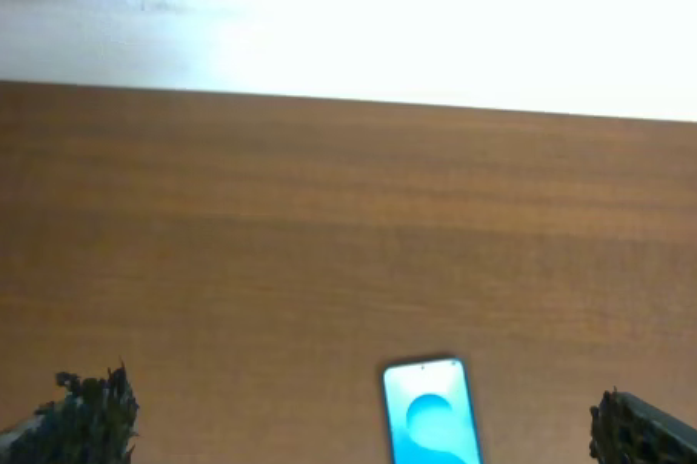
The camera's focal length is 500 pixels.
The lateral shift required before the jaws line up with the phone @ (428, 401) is 5 cm to the right.
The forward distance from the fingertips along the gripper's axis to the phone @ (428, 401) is 26 cm.
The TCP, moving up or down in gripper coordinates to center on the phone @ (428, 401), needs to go 25 cm down.
